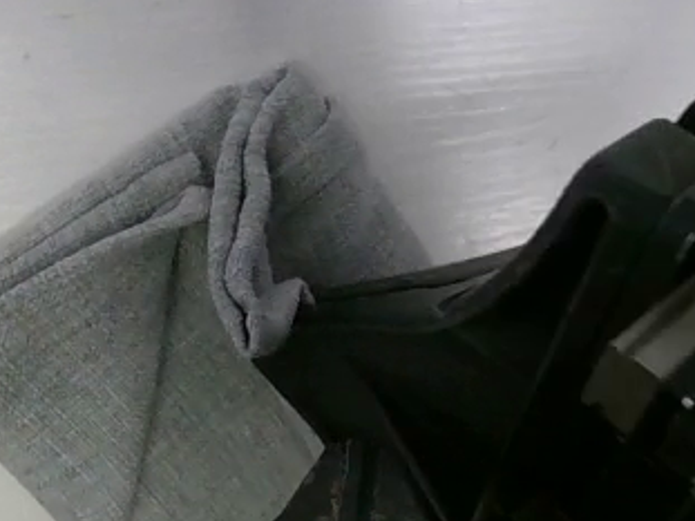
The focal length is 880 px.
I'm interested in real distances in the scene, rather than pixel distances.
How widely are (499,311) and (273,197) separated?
0.279 ft

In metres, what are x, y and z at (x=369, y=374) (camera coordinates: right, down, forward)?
(0.004, 0.022, 0.166)

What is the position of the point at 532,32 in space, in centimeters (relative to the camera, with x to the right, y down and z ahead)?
(4.7, -5.6, 22.4)

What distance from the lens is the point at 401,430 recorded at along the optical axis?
0.16 m

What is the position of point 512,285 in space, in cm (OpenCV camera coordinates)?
(2.3, 0.4, 12.1)

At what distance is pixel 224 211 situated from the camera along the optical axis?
0.626ft

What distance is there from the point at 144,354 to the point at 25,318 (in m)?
0.03

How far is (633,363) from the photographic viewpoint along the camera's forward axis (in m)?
0.09

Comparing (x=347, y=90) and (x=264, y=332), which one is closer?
(x=264, y=332)

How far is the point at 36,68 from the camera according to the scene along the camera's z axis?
7.52 inches

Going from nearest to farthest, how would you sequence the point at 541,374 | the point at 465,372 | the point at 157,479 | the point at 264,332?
the point at 541,374, the point at 465,372, the point at 264,332, the point at 157,479

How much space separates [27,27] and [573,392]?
0.451 ft

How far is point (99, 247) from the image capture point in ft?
0.63

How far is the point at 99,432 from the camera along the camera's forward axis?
19.8 cm

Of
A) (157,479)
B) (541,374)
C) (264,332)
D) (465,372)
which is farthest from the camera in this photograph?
(157,479)

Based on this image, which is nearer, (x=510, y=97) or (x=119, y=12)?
(x=119, y=12)

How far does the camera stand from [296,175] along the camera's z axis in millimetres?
203

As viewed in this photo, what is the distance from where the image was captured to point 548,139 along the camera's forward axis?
23.3cm

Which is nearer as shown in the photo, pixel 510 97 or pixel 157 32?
pixel 157 32

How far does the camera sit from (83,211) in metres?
0.20

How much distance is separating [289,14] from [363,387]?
0.290 ft

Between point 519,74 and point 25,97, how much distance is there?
4.59 inches

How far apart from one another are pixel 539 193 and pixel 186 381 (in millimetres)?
105
